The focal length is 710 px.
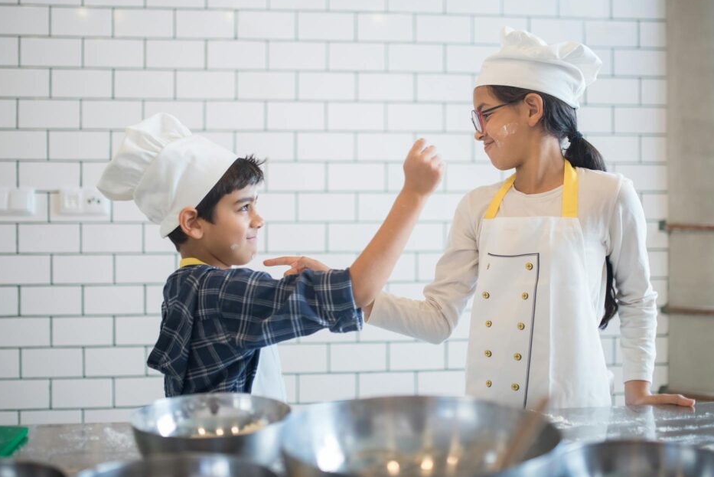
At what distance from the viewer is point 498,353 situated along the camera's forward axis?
1746 millimetres

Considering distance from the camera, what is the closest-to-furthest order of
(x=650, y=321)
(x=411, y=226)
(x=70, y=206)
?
1. (x=411, y=226)
2. (x=650, y=321)
3. (x=70, y=206)

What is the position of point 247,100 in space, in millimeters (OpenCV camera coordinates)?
(-437, -550, 2840)

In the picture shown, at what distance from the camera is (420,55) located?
2926 millimetres

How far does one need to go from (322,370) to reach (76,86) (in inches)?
58.0

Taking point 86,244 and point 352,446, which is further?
point 86,244

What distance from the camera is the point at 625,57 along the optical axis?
3.04 meters

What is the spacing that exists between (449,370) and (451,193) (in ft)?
2.40

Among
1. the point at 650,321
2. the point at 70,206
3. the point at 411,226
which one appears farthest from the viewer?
the point at 70,206

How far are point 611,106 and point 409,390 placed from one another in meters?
1.47

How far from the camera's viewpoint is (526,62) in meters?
1.81

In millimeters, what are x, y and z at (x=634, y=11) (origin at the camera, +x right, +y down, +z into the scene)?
(1183, -968, 3037)

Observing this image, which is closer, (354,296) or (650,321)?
(354,296)

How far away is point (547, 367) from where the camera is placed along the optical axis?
169 cm

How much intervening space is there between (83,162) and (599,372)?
2.05 metres

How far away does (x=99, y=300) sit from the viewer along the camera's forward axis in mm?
2771

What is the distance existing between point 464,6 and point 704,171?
1.19m

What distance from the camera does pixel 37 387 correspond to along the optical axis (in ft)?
9.00

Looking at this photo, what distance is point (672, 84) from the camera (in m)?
3.00

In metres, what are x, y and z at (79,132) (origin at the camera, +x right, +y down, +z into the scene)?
(-1.08, -0.41, 2.77)

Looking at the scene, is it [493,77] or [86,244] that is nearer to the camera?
[493,77]

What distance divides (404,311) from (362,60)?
1.39 meters

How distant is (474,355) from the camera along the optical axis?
5.88ft
